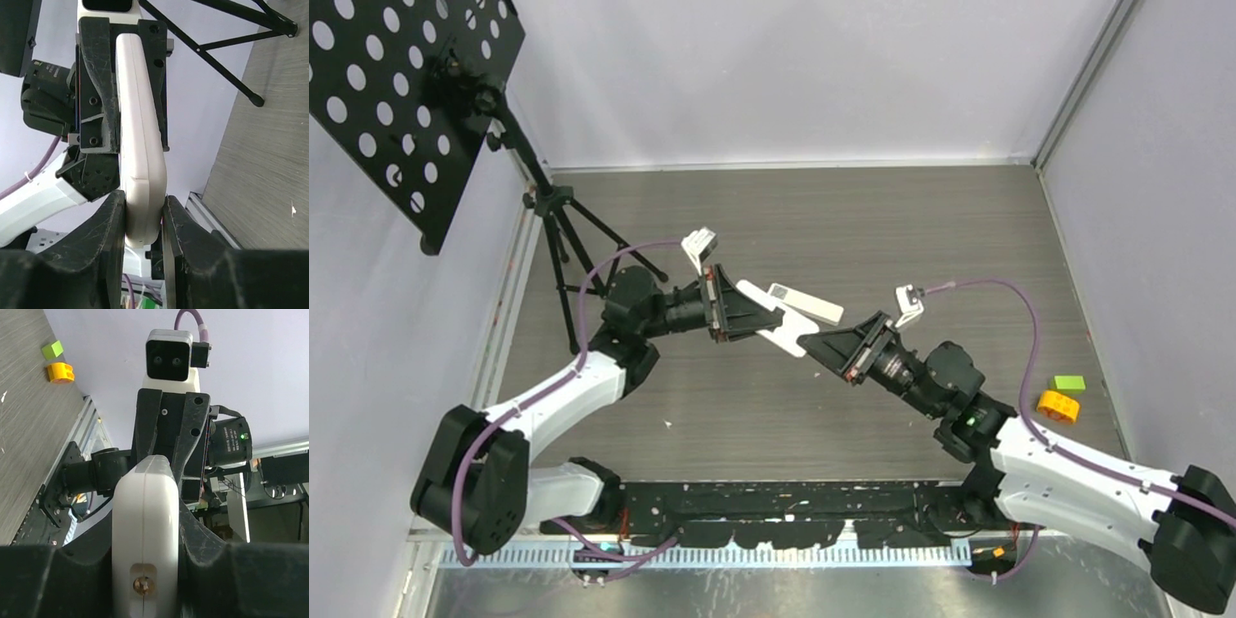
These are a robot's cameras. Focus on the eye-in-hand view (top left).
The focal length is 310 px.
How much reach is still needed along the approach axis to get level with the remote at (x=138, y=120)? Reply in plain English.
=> The remote at (x=138, y=120) lies ahead of the gripper tips, along the gripper axis, by 27 millimeters.
